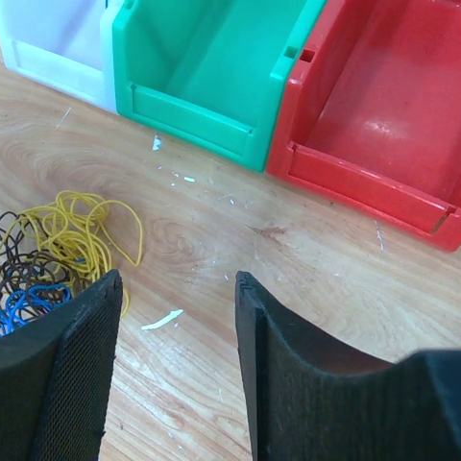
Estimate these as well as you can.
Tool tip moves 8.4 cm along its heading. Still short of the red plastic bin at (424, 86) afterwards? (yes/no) yes
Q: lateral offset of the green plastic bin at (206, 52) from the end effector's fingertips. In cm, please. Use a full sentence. The left-right offset of the green plastic bin at (206, 52) with respect to the end effector is 1.4 cm to the right.
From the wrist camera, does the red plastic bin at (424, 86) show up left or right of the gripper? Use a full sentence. In this image, the red plastic bin at (424, 86) sits on the gripper's right.
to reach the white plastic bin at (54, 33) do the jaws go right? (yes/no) no
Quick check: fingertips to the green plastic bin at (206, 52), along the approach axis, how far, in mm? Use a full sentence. The approach depth from the fingertips to the green plastic bin at (206, 52) is about 239 mm.
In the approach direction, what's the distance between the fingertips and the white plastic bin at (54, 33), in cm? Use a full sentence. In the gripper's forward direction, the gap from the tips to the white plastic bin at (54, 33) measures 28.6 cm.
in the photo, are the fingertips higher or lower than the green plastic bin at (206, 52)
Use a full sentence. In the photo, the fingertips appear lower than the green plastic bin at (206, 52).
